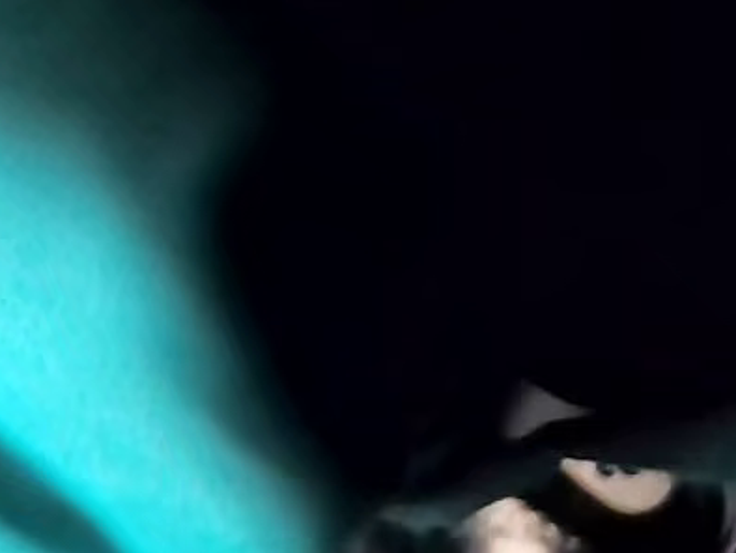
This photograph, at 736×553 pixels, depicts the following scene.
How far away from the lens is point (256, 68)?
0.159 feet

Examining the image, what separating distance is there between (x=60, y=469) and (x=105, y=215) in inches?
0.82

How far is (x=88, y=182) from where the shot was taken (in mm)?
49

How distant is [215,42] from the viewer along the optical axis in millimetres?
46

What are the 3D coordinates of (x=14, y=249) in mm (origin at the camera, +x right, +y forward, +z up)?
(-28, 51, 2)

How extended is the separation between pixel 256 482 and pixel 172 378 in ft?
0.033

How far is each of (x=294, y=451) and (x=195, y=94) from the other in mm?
27

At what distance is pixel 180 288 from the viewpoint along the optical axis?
0.149 feet

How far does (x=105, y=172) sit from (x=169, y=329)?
1.3cm

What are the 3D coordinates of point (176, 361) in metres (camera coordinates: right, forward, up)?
(-0.014, 0.045, -0.007)

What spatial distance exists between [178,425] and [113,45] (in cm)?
2.5

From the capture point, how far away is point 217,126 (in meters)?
0.046

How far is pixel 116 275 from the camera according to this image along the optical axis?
5.5 centimetres

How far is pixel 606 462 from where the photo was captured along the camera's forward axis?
58mm

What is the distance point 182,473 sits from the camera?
0.042 meters

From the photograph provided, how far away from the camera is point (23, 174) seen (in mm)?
46

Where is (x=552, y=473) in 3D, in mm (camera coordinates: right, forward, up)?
(23, 68, -24)
